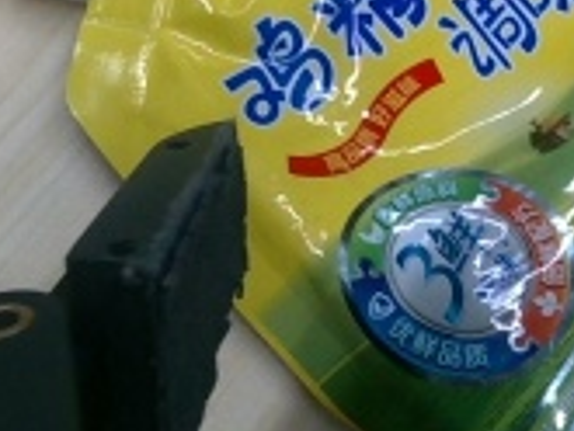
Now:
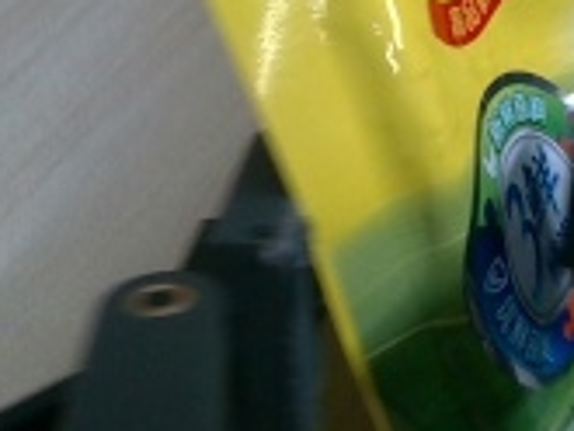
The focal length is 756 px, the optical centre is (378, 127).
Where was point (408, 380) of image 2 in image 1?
moved
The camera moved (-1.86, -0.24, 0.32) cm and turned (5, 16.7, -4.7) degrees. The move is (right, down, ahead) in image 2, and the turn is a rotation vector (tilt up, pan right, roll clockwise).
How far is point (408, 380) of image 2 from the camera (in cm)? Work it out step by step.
Same point in image 1: it moved, so can't triangulate
Depth ≈ 8.9 cm
